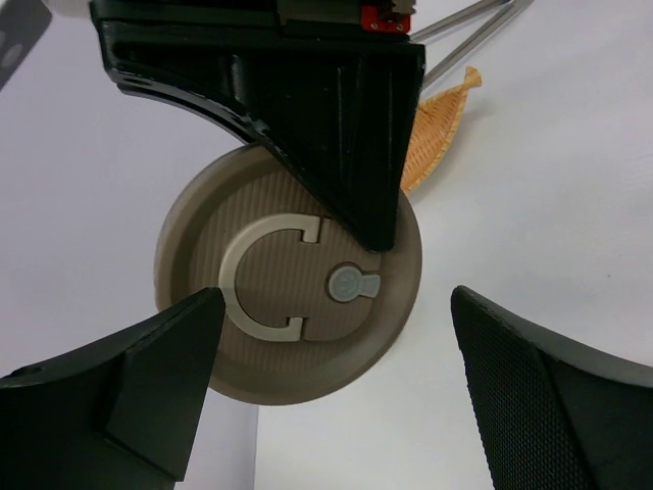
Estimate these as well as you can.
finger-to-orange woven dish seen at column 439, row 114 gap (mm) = 431
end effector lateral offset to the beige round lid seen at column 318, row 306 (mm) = left by 7
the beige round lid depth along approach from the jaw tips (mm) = 9
